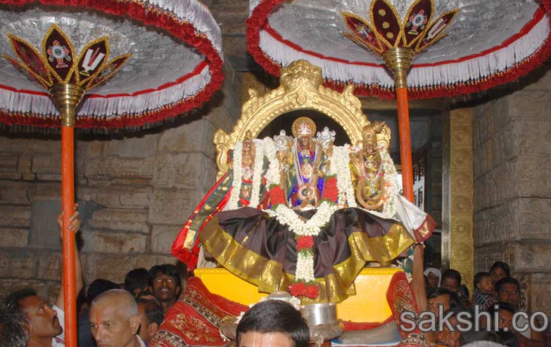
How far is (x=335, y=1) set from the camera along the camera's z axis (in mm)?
4473

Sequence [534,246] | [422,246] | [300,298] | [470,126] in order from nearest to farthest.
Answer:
[300,298] → [422,246] → [534,246] → [470,126]

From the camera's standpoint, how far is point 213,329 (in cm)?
358

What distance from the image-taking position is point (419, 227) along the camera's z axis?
4102 millimetres

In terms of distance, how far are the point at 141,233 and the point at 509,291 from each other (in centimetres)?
411

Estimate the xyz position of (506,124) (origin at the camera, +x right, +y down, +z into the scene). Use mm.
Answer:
(2686, -569, 6846)

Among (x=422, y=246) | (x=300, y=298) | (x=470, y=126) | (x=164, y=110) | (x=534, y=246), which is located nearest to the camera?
(x=300, y=298)

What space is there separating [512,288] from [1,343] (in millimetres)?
4943

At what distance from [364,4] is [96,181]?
4.29m

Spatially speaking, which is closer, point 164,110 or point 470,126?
point 164,110

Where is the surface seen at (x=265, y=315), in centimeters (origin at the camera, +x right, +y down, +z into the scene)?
(-4, 58, 245)

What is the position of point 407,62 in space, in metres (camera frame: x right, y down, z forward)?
(1.06, -0.89, 4.74)

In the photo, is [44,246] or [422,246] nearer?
[422,246]

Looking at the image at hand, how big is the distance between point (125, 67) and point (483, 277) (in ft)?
13.3

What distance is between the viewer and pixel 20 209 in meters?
7.44

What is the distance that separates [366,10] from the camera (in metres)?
4.47

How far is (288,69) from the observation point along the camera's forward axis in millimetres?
4557

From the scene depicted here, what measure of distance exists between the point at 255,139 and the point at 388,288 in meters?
1.49

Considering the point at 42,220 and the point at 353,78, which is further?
the point at 42,220

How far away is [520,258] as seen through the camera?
250 inches

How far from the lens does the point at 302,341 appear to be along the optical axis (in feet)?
8.11

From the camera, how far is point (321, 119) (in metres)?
11.7

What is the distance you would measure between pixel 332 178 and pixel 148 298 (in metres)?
1.65
